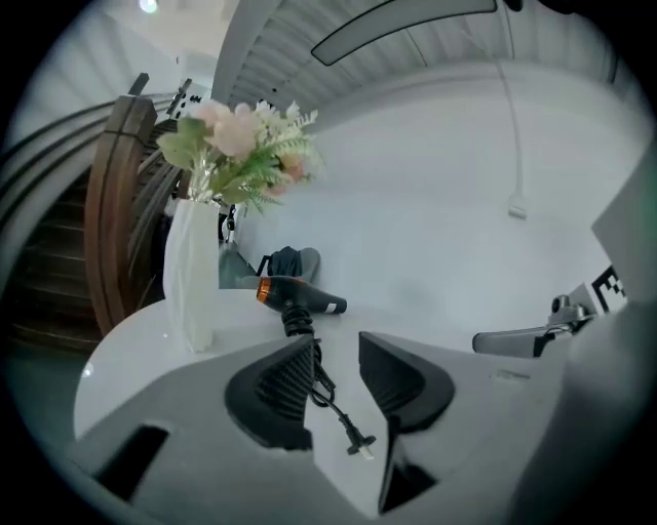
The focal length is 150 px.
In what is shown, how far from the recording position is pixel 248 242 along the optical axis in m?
2.494

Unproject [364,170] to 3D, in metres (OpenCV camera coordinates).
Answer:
(0.240, -0.643, 0.990)

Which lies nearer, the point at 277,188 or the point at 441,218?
the point at 277,188

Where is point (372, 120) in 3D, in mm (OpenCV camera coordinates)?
(327, -1125, 957)

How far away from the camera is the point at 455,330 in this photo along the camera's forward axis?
0.559 meters

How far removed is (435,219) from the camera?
2.187ft

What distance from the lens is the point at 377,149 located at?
0.922 meters

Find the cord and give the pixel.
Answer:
(326,386)

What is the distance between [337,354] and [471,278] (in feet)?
2.203

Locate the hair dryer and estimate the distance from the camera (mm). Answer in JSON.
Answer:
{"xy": [301, 296], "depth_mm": 338}

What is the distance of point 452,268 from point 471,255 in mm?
105

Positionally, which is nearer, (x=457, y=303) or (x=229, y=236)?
(x=457, y=303)

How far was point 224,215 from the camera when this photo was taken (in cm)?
353.1

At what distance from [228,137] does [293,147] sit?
0.063 metres

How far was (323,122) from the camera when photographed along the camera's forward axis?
1405mm

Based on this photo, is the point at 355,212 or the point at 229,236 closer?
the point at 355,212

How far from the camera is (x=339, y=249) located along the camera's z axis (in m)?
1.102

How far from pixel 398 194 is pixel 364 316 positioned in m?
0.714

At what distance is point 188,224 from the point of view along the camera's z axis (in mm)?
132
